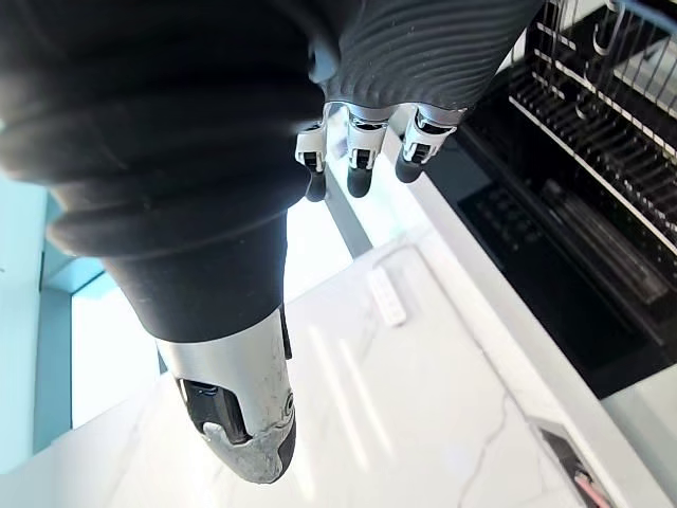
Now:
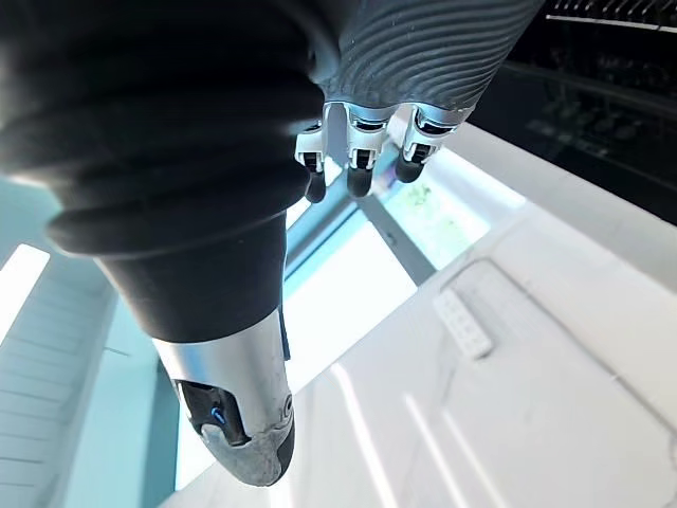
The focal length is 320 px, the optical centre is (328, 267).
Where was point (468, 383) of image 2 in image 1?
[382, 346]
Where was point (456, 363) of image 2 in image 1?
[376, 329]
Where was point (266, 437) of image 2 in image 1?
on the gripper
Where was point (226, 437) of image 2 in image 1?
on the gripper
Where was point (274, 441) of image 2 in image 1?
on the gripper
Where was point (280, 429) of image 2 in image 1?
on the gripper
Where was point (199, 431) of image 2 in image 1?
on the gripper
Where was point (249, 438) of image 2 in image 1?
on the gripper
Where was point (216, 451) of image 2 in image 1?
on the gripper
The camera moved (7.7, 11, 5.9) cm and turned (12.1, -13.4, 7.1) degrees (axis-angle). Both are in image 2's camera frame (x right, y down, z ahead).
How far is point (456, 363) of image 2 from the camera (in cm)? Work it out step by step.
In image 1: (376, 329)
Lens distortion: small
Corrected for the turn = (376, 329) rotated by (-12.1, 13.4, -7.1) degrees = (476, 398)
Parallax in y = 398 − 363 = 35 px
Pixels from centre = 398 − 267 = 131 px
Depth = (focal length × move down − pixels from centre × move ahead) / parallax = (320 × 11 − 131 × 5.9) / 35 = (3520 − 772.9) / 35 = 2747.1 / 35 = 78.5 cm
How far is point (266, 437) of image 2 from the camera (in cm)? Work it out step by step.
In image 1: it moves with the camera, so can't triangulate
Depth by eye ≈ 7.8 cm
